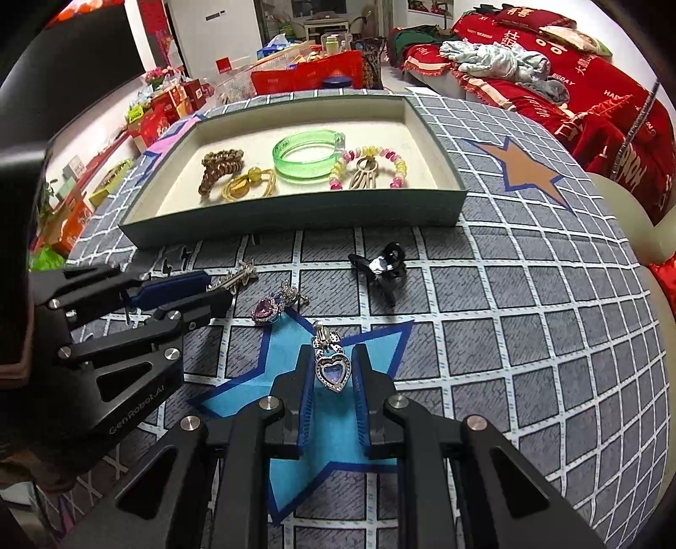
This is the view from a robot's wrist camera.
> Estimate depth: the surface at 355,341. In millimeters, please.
144 millimeters
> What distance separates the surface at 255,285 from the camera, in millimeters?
168 millimeters
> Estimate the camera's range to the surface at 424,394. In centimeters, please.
12.5 centimeters
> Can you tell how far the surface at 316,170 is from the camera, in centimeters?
21.4 centimeters
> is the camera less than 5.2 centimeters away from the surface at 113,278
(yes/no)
No
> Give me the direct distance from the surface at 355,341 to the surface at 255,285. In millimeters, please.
75 millimeters
